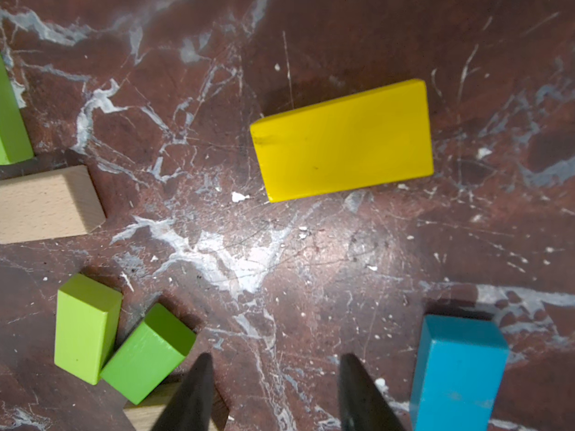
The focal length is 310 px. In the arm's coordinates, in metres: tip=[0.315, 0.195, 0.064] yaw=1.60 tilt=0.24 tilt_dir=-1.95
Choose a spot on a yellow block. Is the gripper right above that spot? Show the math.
Yellow block: at (357, 141)
Where the gripper would land: (303, 257)
Error right in the image ≈ 0.019 m
Error up in the image ≈ 0.056 m
Image right, in the arm's axes = (cos(yaw), sin(yaw)) = (cos(1.60), sin(1.60)) = (-0.029, 1.000)
Image up, in the arm's axes = (-sin(yaw), cos(yaw)) = (-1.000, -0.029)
Move = error right × image right + error up × image up = 0.019 × (-0.029, 1.000) + 0.056 × (-1.000, -0.029) = (-0.057, 0.017) m
Goal = tip + move = (0.315, 0.195) + (-0.057, 0.017) = (0.258, 0.212) m
Distance to move = √((-0.057)² + 0.017²) = 0.059 m
Lined up (within 0.02 m)? 0.059 ≥ 0.02, so no
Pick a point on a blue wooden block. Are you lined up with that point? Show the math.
Blue wooden block: at (465, 351)
Where the gripper would land: (303, 257)
Error right in the image ≈ 0.070 m
Error up in the image ≈ -0.024 m
Image right, in the arm's axes = (cos(yaw), sin(yaw)) = (cos(1.60), sin(1.60)) = (-0.029, 1.000)
Image up, in the arm's axes = (-sin(yaw), cos(yaw)) = (-1.000, -0.029)
Move = error right × image right + error up × image up = 0.070 × (-0.029, 1.000) + (-0.024) × (-1.000, -0.029) = (0.022, 0.071) m
Goal = tip + move = (0.315, 0.195) + (0.022, 0.071) = (0.337, 0.266) m
Distance to move = √(0.022² + 0.071²) = 0.074 m
Lined up (within 0.02 m)? 0.074 ≥ 0.02, so no
